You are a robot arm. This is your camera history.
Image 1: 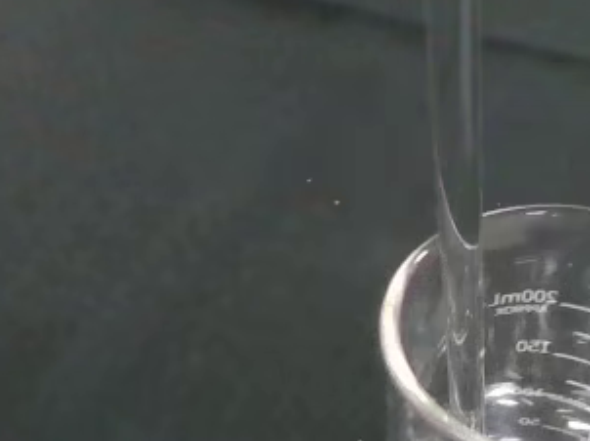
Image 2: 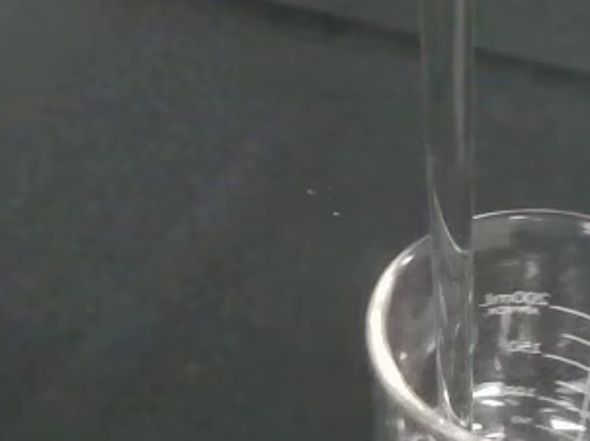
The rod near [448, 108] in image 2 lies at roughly 44 cm from the camera.
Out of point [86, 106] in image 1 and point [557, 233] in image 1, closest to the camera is point [557, 233] in image 1.
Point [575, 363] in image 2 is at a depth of 28 cm.
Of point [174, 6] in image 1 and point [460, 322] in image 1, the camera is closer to point [460, 322] in image 1.
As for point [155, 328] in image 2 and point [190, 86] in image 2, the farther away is point [190, 86] in image 2.
